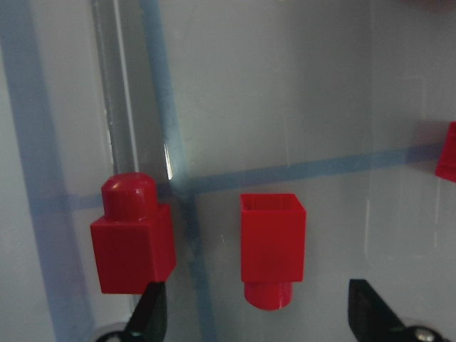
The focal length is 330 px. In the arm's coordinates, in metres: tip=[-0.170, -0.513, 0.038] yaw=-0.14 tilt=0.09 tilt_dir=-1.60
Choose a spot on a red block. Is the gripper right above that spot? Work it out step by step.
Red block: pixel (132, 238)
Spot straight below the gripper: (254, 286)
Error right in the image: about -0.060 m
Error up in the image: about 0.026 m
Image right, in the arm's axes = (cos(yaw), sin(yaw)) = (cos(-0.14), sin(-0.14)) = (0.990, -0.140)
Image up, in the arm's axes = (-sin(yaw), cos(yaw)) = (0.140, 0.990)
Move = error right * image right + error up * image up = -0.060 * (0.990, -0.140) + 0.026 * (0.140, 0.990) = (-0.056, 0.034) m
New position = tip + move = (-0.170, -0.513) + (-0.056, 0.034) = (-0.226, -0.479) m
Length of the move = sqrt((-0.056)^2 + 0.034^2) = 0.066 m
Lined up (within 0.02 m)? 0.066 >= 0.02, so no
